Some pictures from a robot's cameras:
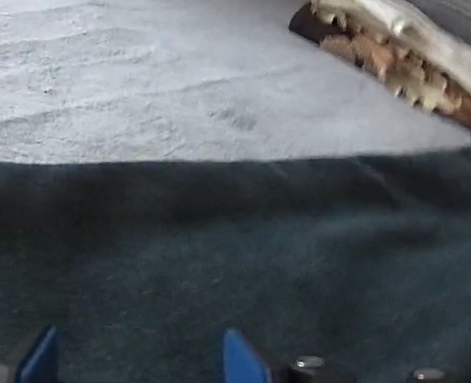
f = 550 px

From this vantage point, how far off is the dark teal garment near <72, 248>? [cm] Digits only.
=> 20.7
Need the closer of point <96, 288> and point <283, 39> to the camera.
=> point <96, 288>
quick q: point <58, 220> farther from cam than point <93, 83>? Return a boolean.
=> false
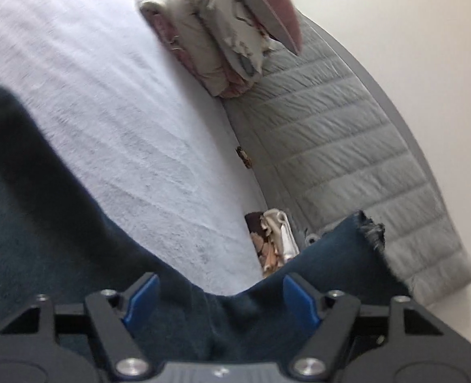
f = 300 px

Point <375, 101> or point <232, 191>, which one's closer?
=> point <232, 191>
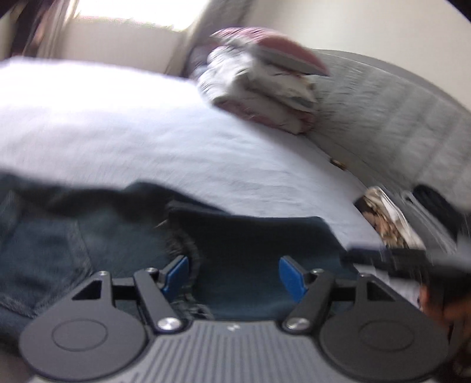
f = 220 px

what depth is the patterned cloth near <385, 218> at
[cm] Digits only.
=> 48.9
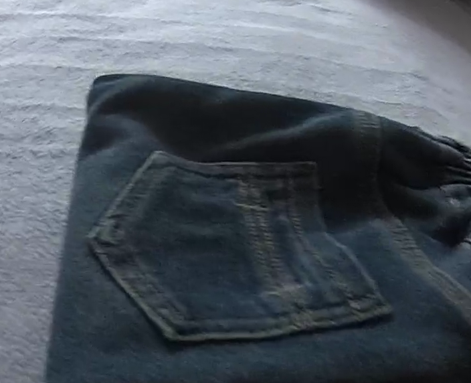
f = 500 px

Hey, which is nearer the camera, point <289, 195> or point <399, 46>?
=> point <289, 195>
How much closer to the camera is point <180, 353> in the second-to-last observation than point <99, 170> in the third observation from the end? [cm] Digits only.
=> 23.5
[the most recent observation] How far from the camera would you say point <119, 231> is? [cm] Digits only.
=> 20.1
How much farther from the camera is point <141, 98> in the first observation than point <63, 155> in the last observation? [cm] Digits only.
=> 6.7
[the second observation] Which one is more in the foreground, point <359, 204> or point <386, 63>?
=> point <359, 204>
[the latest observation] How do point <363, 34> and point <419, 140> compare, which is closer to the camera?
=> point <419, 140>
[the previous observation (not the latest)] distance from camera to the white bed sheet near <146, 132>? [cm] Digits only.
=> 43.2
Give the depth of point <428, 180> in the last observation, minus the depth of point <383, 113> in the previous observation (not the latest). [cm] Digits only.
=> -53.0
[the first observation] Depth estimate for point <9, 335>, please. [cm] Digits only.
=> 16.3
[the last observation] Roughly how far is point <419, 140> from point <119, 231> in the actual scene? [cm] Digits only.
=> 17.4
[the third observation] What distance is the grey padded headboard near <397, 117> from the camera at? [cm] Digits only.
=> 73.9
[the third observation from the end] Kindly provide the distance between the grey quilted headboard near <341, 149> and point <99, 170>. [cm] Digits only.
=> 96.2
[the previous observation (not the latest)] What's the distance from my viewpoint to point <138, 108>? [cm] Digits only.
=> 54.5
